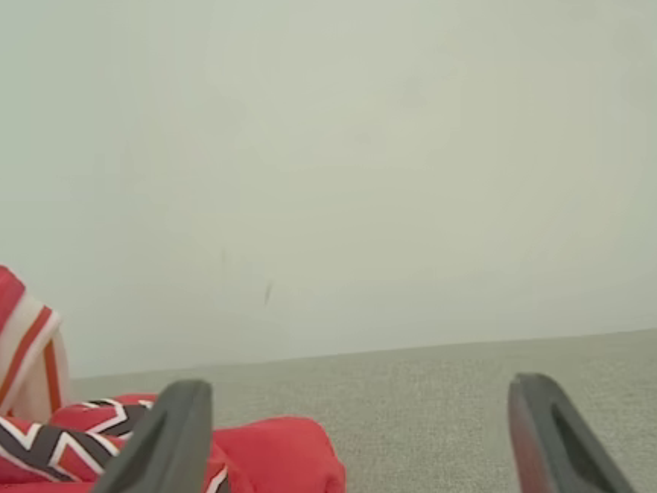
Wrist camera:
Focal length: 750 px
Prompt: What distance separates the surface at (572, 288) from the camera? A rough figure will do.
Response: 0.62m.

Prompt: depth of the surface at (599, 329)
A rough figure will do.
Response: 0.63m.

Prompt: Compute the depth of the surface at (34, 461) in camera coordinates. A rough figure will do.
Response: 0.22m.

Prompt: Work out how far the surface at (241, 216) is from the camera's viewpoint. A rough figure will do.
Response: 0.64m.

